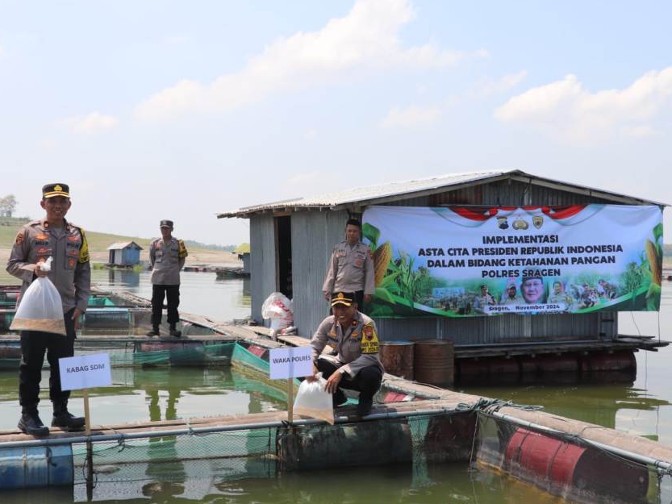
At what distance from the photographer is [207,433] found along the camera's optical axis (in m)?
6.77

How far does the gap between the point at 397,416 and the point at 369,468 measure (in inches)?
20.4

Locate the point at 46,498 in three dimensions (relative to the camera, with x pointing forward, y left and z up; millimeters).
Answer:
(6250, 2207, -1881)

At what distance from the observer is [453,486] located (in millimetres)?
6949

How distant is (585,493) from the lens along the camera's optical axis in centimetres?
625

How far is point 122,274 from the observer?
177 feet

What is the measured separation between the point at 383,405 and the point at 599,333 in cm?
669

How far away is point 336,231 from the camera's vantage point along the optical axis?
12.0 metres

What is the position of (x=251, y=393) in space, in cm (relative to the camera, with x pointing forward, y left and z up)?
(1128, 116, -194)

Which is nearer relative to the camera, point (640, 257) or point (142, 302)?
point (640, 257)

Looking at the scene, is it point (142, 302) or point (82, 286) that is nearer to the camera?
point (82, 286)

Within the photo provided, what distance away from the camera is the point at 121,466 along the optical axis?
656cm

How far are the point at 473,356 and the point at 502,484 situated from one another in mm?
5123

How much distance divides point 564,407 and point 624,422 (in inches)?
37.1

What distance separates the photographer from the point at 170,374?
1276cm

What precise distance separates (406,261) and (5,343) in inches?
249

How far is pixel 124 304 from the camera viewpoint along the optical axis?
67.6 feet

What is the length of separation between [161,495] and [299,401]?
4.66ft

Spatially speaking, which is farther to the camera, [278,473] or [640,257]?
[640,257]

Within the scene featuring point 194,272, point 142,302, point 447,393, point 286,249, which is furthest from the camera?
point 194,272

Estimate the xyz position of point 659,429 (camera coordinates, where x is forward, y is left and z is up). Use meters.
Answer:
(9.50, -3.75, -2.06)

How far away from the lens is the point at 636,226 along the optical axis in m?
13.2

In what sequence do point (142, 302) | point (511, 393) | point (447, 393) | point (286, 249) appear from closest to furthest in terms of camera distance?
1. point (447, 393)
2. point (511, 393)
3. point (286, 249)
4. point (142, 302)
